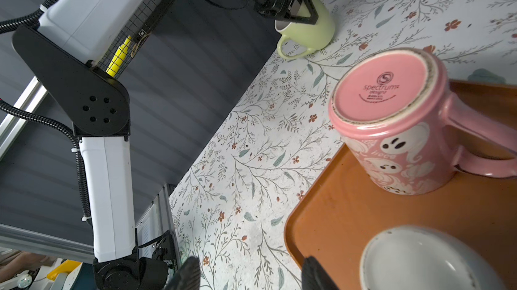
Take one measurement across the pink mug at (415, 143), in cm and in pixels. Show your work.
True size ≈ 10.6 cm
Endpoints: (378, 186), (458, 97)
Apparent size = sqrt((458 - 378)^2 + (186 - 97)^2) = 120 px
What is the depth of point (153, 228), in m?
0.588
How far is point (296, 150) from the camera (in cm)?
36.4
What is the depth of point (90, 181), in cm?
29.2
